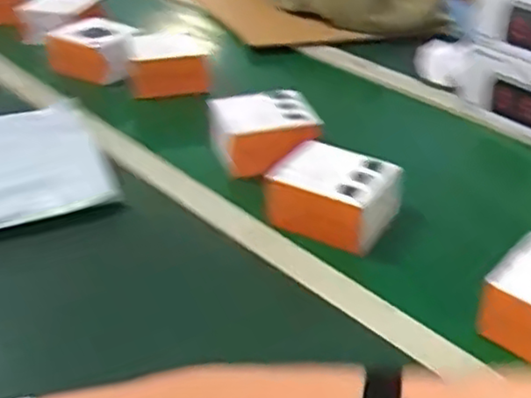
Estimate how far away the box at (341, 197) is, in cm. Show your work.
Opposite edges: (266, 173), (395, 216)
Real span ≈ 15.3 cm
Apparent span = √((395 − 266)² + (216 − 173)²) = 136 px
Focal length ≈ 690 px
Distance = focal length × real span / apparent span = 690 × 15.3 / 136 = 77.6 cm
